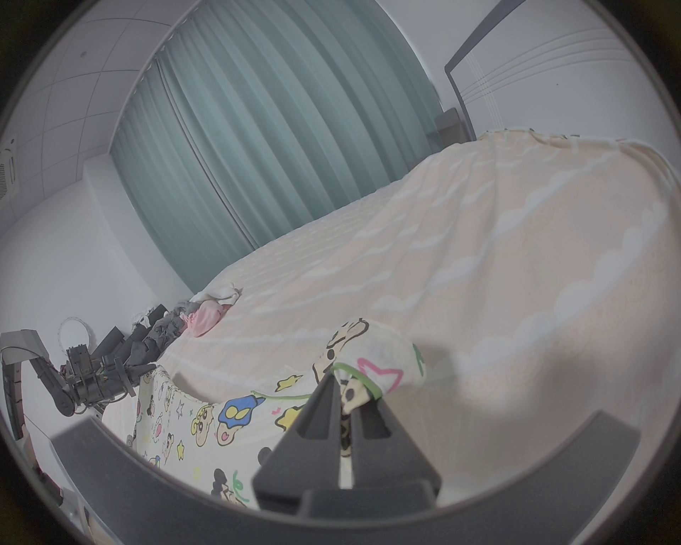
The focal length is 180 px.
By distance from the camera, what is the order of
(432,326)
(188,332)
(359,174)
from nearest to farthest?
(432,326) → (188,332) → (359,174)

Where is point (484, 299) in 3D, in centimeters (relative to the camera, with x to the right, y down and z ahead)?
(10.0, 1.8, 10.7)

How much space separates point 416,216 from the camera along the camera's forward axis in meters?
0.277

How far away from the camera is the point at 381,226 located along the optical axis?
36.5 centimetres

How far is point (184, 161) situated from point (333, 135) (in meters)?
1.364

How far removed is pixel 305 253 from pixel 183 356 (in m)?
0.478

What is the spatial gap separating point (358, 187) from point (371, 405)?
1279 millimetres

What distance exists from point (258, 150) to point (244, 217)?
0.556m

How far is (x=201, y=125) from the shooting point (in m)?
1.001

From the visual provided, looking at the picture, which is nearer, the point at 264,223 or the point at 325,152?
the point at 325,152

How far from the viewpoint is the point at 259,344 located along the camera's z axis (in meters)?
0.271

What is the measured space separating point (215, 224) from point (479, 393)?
1.953 m

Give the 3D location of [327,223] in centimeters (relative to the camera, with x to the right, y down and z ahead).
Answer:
(-5.4, -22.2, 79.9)

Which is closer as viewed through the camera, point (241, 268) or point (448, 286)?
point (448, 286)

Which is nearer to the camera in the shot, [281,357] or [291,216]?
[281,357]

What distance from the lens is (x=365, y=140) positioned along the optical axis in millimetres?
992

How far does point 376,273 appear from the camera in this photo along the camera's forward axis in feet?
0.847

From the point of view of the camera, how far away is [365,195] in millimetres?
1194

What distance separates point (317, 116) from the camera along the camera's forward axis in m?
0.944

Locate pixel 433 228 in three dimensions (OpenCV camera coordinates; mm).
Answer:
(119, -57, 216)

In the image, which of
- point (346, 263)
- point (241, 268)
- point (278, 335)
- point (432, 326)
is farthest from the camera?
point (241, 268)

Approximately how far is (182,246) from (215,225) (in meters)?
0.726

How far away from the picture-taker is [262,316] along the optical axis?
0.346 meters
